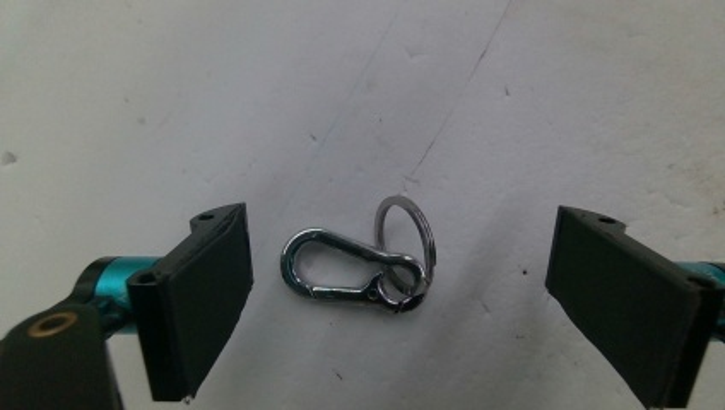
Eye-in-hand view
- From the spot at column 515, row 291, how far is the spot at column 175, row 35? Answer in cm. Reply in plain English.
- The real-world distance between the spot at column 515, row 291 and the spot at column 175, row 35 is approximately 16.3 cm.
- Estimate how far from the lens the spot at column 515, row 291 is. Answer in cm. Reply in plain English.
- As far as I can tell, the spot at column 515, row 291 is 11.8 cm from the camera.
- Is the spot at column 117, row 31 nearer the camera than the spot at column 269, row 210 is? True or false?
- False
- Work out how far the spot at column 53, row 134 is from the camera's viewpoint. Answer in cm. Reply in plain English.
- Looking through the camera, the spot at column 53, row 134 is about 15.0 cm away.
- How far off is the spot at column 53, row 134 from the spot at column 117, row 31? Answer in cm. Reply in plain English.
- The actual distance between the spot at column 117, row 31 and the spot at column 53, row 134 is close to 5.0 cm.
